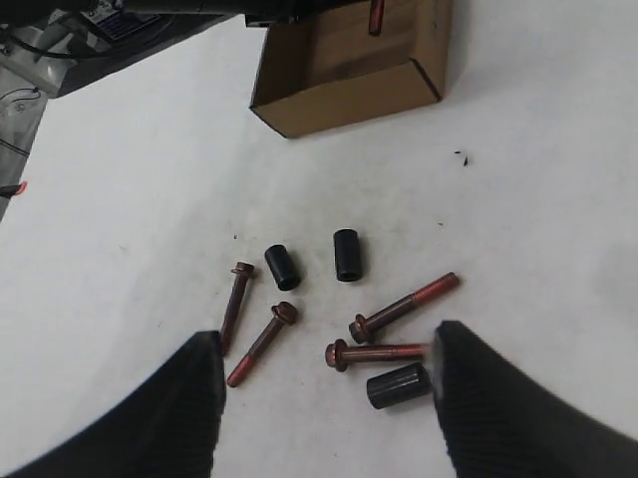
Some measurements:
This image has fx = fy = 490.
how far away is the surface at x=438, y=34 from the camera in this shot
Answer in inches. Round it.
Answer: 14 in
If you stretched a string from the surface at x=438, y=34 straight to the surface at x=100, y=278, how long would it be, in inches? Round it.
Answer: 16 in
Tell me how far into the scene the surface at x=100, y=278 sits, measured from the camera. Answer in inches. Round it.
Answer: 20 in
